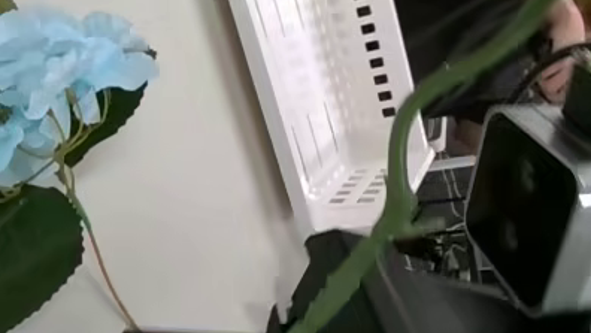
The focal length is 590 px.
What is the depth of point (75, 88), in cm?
31.6
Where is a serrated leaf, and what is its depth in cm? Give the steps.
Location: (36, 244)
Opposite edges: (38, 187), (38, 309)
Apparent size = 309 - 187 = 122 px
Real size ≈ 6.5 cm
Depth = focal length · real size / apparent size = 590 · 6.5 / 122 = 31.4 cm
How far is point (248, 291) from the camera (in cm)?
59.1
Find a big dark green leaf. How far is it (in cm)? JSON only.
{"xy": [120, 108], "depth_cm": 34.6}
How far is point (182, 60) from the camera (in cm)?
55.0
